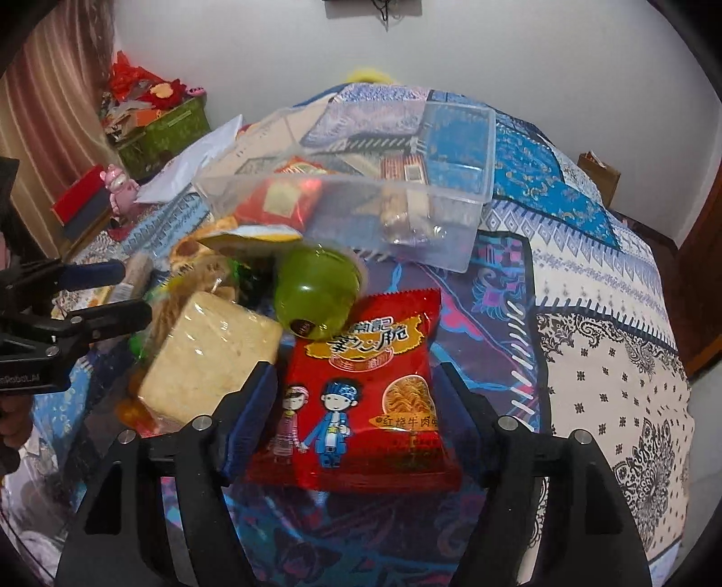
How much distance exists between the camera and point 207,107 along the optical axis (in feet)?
4.005

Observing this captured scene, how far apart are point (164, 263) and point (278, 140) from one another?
20.6 cm

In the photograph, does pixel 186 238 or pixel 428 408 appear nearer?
pixel 428 408

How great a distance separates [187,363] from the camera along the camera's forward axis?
4.32 inches

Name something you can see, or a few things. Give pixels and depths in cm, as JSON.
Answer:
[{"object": "green jelly cup", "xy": [316, 294], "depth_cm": 14.1}, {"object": "red noodle-snack packet", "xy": [361, 384], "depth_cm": 12.3}, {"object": "pale cake block", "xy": [212, 352], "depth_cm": 12.0}, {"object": "green box", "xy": [167, 131], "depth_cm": 102.1}]

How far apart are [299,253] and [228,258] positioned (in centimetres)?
5.5

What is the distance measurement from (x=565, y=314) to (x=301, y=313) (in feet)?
0.588

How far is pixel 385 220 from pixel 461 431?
138mm

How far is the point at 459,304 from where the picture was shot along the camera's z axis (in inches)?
6.94

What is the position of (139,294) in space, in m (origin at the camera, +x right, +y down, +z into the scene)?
(-0.210, -0.006, 0.217)

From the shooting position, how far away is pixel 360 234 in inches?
7.99

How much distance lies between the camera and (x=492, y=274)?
0.624 ft

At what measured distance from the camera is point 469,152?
0.255m

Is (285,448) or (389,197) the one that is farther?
(389,197)

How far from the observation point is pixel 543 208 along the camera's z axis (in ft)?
0.731

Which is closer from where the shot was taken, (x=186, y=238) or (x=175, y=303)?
(x=175, y=303)

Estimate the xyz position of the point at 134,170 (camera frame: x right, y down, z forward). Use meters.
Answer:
(-1.272, -0.751, 1.121)

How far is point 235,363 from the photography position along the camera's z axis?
4.86 inches
